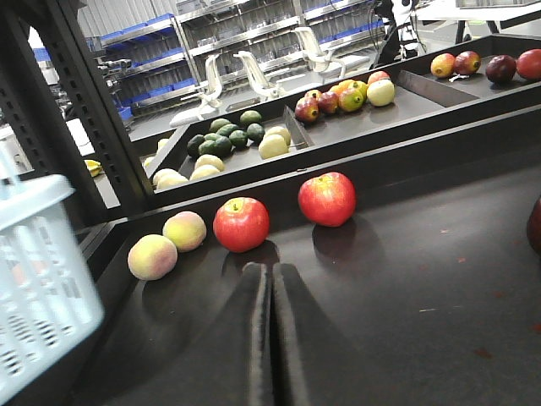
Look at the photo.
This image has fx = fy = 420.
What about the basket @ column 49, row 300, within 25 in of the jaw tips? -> Yes
